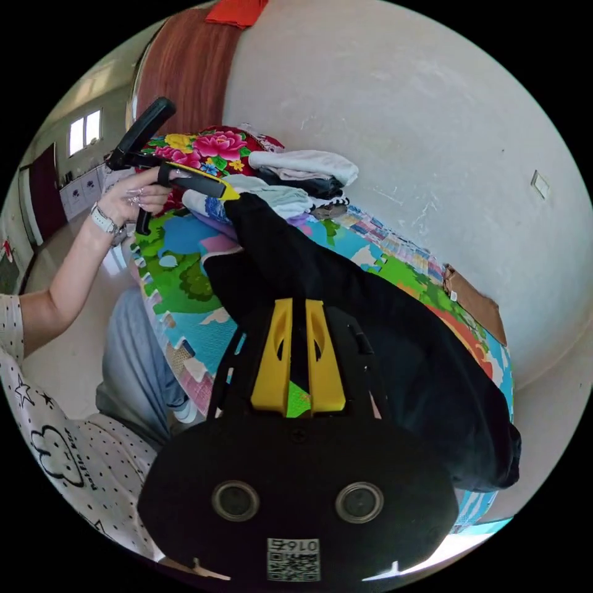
Question: is the camera less than 0.9 m away from the point at (288, 212)
Yes or no?
Answer: yes

Question: Is the point at (404, 347) at a shallower depth than the point at (373, 154)? Yes or no?
Answer: yes

Question: How big is the depth gap between the point at (215, 154) and the point at (217, 427)?
Answer: 0.62 m

Question: How far does the point at (212, 262) sit from the point at (373, 154)?
Answer: 1.02 m

Question: Quick one: depth of the point at (320, 158)?
Answer: 0.63 m

Question: Give the depth of the point at (212, 262) relative to the camera.
Answer: 0.39 m

Question: how far between the point at (217, 427) and the point at (320, 158)
Answer: 0.91 m

